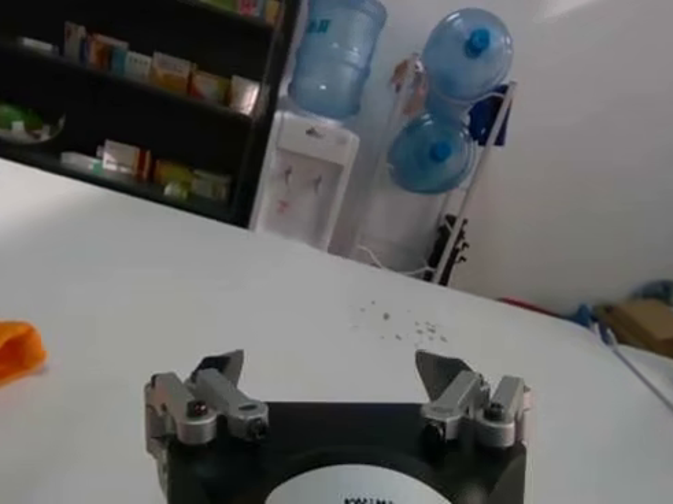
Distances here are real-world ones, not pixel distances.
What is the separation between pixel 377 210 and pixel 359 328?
1.535 metres

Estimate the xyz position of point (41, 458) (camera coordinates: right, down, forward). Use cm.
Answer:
(-16.7, 11.7, 24.2)

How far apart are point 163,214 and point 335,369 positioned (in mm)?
360

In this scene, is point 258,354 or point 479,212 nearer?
point 258,354

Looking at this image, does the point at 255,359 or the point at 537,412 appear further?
the point at 537,412

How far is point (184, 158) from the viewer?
1875mm

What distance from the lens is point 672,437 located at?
47.9cm

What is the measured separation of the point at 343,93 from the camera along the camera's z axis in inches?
60.84

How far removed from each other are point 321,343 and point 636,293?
2.216 metres

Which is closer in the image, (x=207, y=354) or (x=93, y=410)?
(x=93, y=410)

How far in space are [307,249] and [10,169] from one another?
439 mm

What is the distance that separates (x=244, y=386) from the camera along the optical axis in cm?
35.0

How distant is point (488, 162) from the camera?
6.320 feet

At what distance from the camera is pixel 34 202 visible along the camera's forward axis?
0.535 m

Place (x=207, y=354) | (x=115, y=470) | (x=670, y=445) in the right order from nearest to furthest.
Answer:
(x=115, y=470) < (x=207, y=354) < (x=670, y=445)

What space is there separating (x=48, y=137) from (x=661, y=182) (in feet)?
8.417

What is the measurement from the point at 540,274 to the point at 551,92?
0.797 metres

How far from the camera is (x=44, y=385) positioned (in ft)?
0.946

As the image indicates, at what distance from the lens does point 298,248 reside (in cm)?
65.3

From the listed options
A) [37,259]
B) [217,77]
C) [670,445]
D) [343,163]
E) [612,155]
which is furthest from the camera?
[612,155]

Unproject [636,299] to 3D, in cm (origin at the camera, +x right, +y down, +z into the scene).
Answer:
(139.2, 22.0, 215.8)

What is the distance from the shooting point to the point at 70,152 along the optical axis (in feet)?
5.718

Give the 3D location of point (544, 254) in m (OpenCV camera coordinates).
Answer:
(0.937, 0.010, 2.079)
